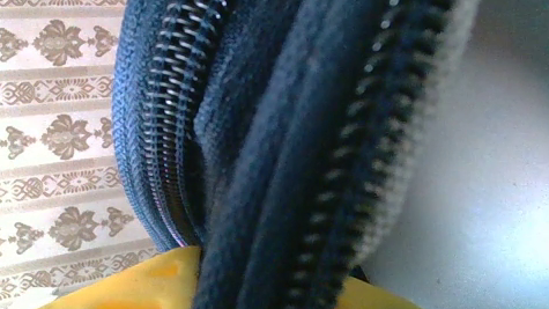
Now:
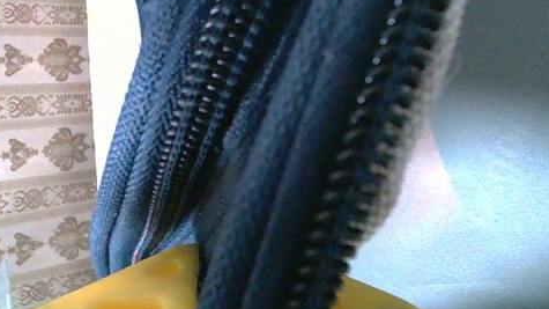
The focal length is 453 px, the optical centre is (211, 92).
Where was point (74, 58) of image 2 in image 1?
hidden
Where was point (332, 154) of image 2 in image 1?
on the gripper
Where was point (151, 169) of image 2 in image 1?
moved
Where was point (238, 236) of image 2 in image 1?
on the gripper
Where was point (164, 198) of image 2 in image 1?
moved
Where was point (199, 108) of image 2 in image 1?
moved
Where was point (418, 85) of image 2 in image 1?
on the gripper
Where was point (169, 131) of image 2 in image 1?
moved
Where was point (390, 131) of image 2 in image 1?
on the gripper
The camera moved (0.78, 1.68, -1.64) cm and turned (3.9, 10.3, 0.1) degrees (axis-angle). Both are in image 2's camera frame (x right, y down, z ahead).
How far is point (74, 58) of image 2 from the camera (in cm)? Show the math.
Same point in image 1: hidden, so can't triangulate
Estimated depth ≈ 72.5 cm
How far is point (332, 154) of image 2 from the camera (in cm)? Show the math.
Same point in image 1: it moves with the camera, so can't triangulate
Estimated depth ≈ 5.7 cm
